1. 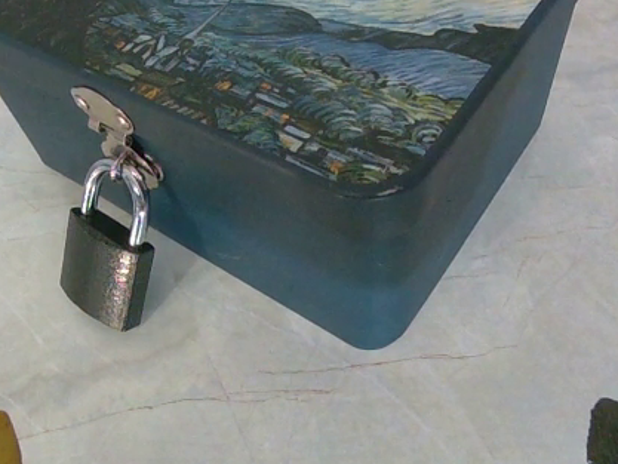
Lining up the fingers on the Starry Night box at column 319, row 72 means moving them 0.3 cm right and 4.3 cm up.
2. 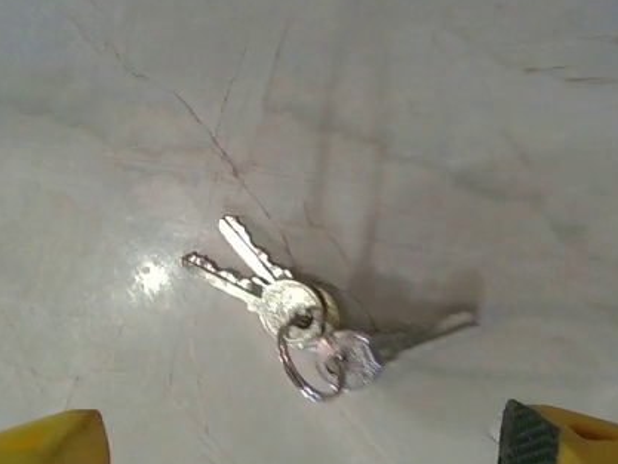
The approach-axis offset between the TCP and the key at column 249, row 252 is 5.9 cm.
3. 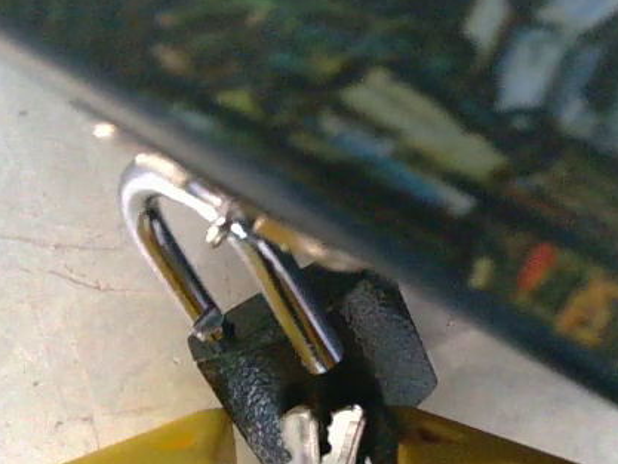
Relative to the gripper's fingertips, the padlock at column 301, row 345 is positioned 0.1 cm left, 2.3 cm up and 0.5 cm back.
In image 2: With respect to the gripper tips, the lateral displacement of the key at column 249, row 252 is 1.4 cm left.
